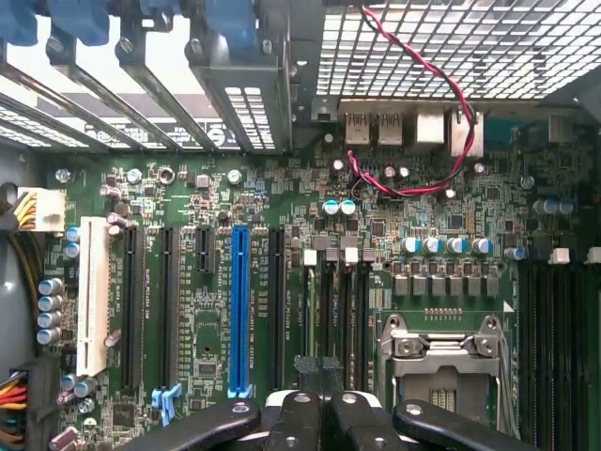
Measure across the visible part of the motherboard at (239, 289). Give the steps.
Actual size: about 26.4 cm
Opposite edges: (65, 296), (519, 280)
Apparent size = sqrt((519 - 65)^2 + (296 - 280)^2) = 454 px
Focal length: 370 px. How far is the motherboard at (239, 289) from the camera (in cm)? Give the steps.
Distance from the camera = focal length * actual size / apparent size = 370 * 26.4 / 454 = 21.5 cm
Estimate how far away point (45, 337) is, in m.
0.203
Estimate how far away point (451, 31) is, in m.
0.121
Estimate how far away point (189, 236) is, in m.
0.214
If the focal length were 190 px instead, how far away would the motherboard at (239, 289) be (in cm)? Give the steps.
Distance from the camera = focal length * actual size / apparent size = 190 * 26.4 / 454 = 11.0 cm
